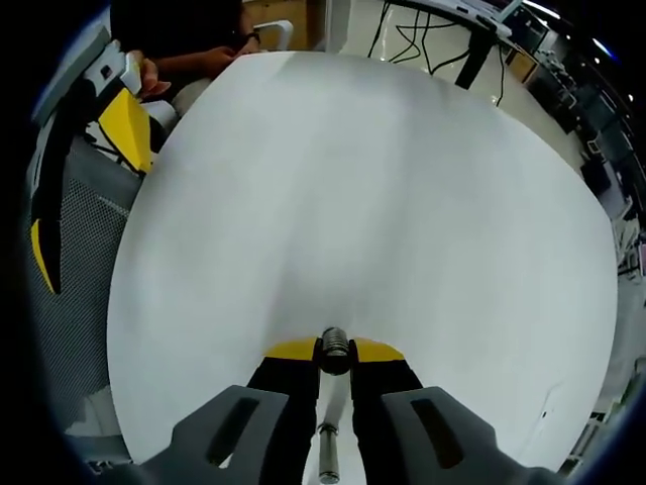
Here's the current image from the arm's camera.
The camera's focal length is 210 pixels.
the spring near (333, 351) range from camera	96 mm
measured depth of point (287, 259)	152 mm
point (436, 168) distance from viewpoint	179 mm
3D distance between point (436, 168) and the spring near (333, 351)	182 mm
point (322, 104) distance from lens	195 mm
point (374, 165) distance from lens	176 mm
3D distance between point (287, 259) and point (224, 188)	87 mm
